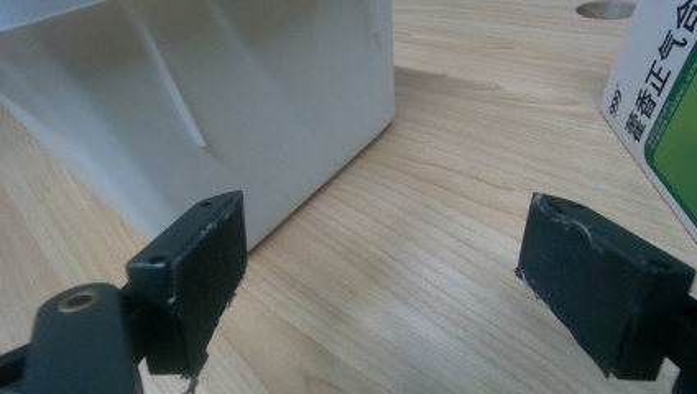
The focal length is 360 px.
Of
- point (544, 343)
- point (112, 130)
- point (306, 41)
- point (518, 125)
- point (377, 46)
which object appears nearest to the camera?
point (112, 130)

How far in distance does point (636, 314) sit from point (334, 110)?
5.66 inches

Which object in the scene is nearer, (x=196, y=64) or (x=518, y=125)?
(x=196, y=64)

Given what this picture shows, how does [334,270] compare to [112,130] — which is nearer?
[112,130]

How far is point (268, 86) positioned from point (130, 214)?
0.069 m

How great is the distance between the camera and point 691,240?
145mm

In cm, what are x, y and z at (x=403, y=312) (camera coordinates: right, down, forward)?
(2.2, 4.6, 14.1)

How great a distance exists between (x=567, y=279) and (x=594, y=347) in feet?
0.046

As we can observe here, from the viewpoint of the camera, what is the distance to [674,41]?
0.148 metres

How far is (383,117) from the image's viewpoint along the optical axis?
0.710 ft

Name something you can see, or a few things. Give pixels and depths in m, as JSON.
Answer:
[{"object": "smooth white box wall", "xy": [249, 99], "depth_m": 0.135}]

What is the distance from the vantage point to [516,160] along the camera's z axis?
0.637 ft

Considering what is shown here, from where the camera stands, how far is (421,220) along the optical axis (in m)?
0.174

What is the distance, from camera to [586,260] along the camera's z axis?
7.3 centimetres

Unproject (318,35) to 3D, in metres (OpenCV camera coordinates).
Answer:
(-0.013, -0.068, 0.150)

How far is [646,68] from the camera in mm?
166

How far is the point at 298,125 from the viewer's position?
16.2 centimetres

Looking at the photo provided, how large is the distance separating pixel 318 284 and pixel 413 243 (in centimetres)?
4.7
